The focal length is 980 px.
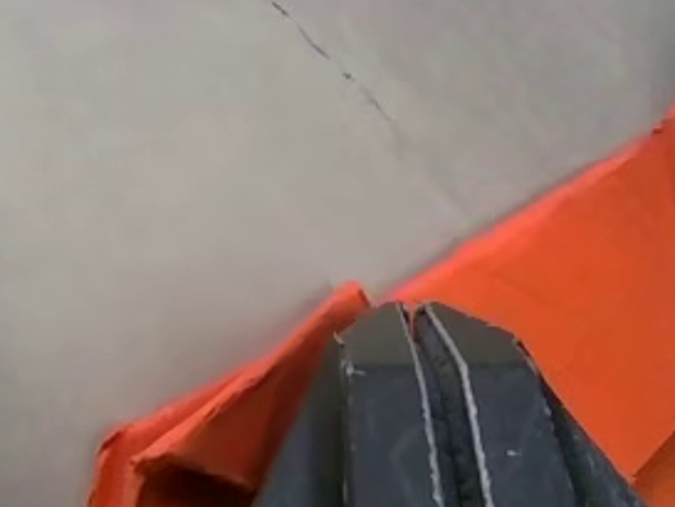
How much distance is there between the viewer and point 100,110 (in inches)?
4.40

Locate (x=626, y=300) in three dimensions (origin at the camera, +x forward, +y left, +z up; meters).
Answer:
(0.129, -0.038, -0.006)

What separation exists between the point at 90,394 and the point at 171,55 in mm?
44

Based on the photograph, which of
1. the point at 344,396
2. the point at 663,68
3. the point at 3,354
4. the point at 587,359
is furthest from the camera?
the point at 663,68

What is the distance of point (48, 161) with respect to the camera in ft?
0.348

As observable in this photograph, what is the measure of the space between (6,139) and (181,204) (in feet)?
0.066

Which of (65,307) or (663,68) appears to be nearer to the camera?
(65,307)

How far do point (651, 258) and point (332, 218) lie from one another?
4.5 centimetres

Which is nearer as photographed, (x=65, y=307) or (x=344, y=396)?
(x=344, y=396)

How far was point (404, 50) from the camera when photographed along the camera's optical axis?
0.137m

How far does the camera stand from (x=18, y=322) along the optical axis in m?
0.098

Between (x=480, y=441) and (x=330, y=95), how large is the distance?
0.069 m

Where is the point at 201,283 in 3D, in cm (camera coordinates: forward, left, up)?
(10.9, 1.5, -0.3)

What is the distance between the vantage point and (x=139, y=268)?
0.349ft

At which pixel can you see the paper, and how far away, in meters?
[609,305], 0.128 meters

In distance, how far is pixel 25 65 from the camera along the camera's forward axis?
0.360 feet

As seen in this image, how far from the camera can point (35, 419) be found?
0.312 ft

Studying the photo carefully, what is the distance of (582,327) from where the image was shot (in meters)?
0.125
